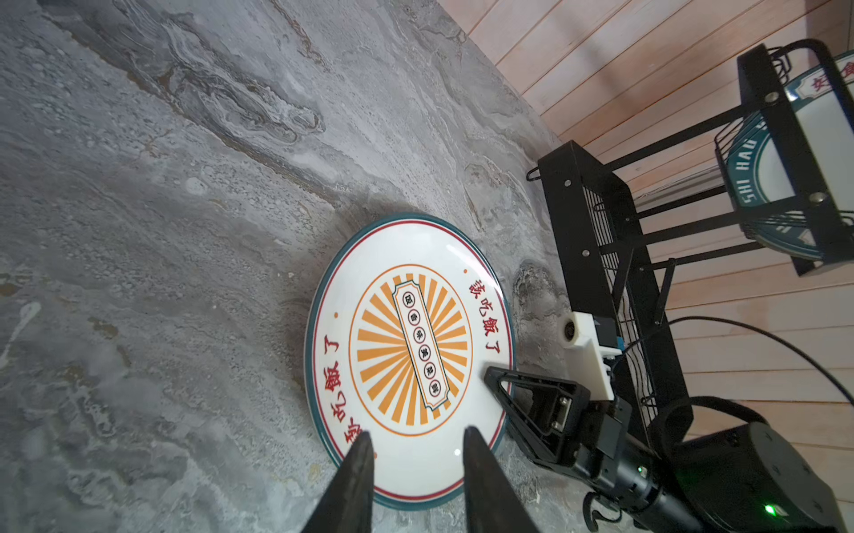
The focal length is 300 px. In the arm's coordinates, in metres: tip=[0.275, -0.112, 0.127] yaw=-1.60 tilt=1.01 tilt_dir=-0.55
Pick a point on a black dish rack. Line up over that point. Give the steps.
Black dish rack: at (596, 240)
Spot straight below the gripper: (292, 425)
Error right in the picture ≈ 0.324 m
Error up in the picture ≈ 0.185 m
Picture right, in the arm's axes = (cos(yaw), sin(yaw)) = (cos(-1.60), sin(-1.60)) = (-0.029, -1.000)
Picture up, in the arm's axes = (-sin(yaw), cos(yaw)) = (1.000, -0.029)
Move = error right × picture right + error up × picture up = 0.324 × (-0.029, -1.000) + 0.185 × (1.000, -0.029) = (0.176, -0.329) m
New position = tip + move = (0.275, -0.112) + (0.176, -0.329) = (0.451, -0.441) m
Distance to move = √(0.176² + (-0.329)²) = 0.373 m
Already lined up (within 0.02 m)? 0.373 ≥ 0.02, so no
